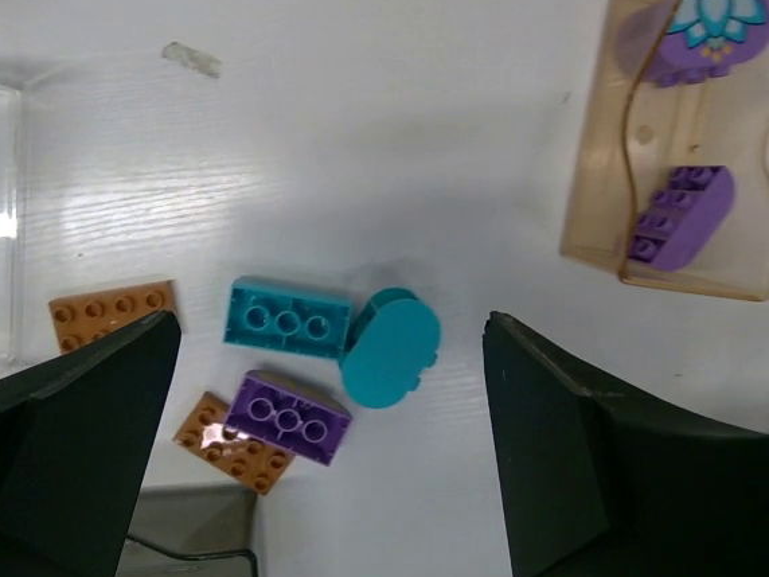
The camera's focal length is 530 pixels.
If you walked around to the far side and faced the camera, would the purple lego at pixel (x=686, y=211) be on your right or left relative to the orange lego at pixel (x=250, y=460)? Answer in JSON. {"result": "left"}
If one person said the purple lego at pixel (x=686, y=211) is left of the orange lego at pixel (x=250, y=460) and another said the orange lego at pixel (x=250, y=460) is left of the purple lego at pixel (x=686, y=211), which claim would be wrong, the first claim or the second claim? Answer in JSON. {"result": "the first claim"}
